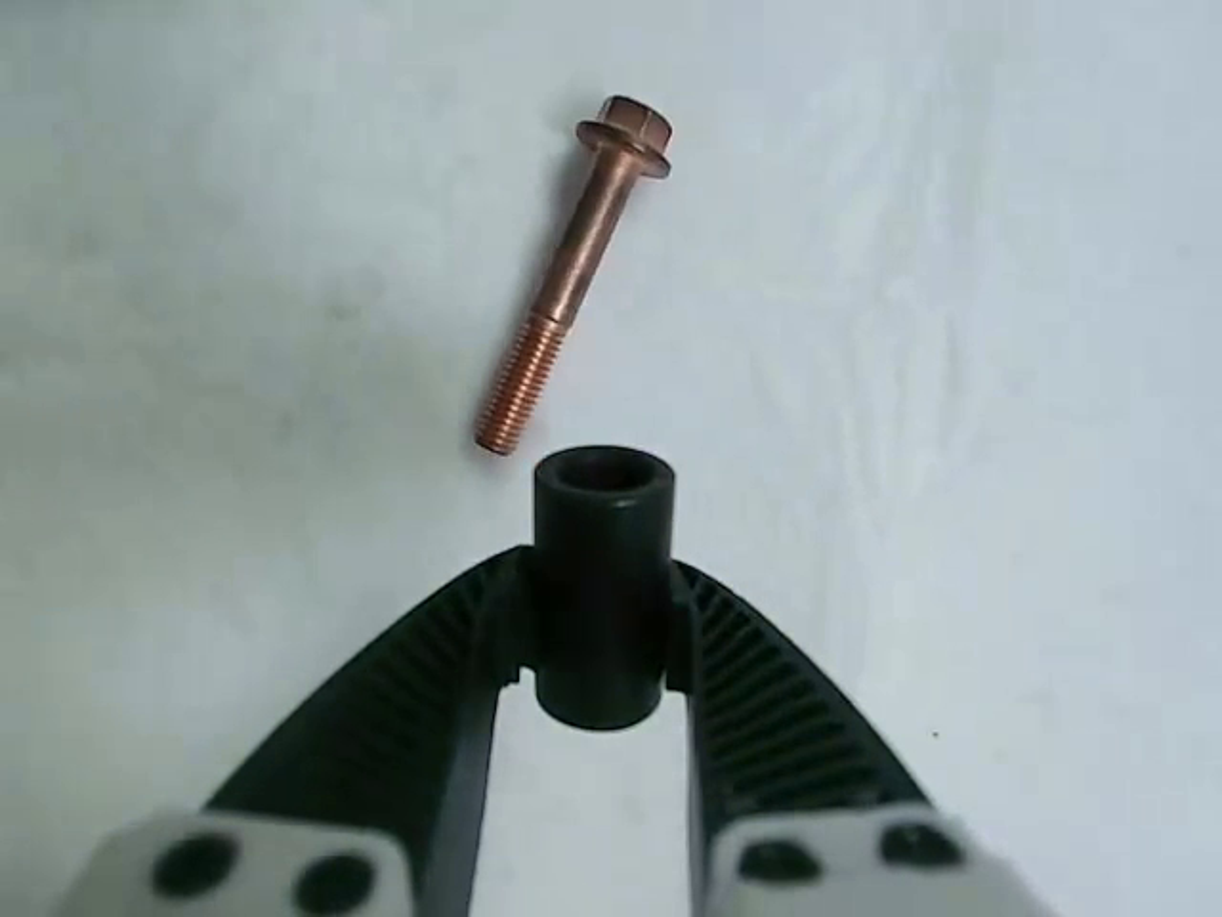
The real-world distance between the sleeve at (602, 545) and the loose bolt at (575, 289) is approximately 0.08 m.
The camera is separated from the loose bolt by 0.18 m.
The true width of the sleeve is 0.02 m.
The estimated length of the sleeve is 0.04 m.
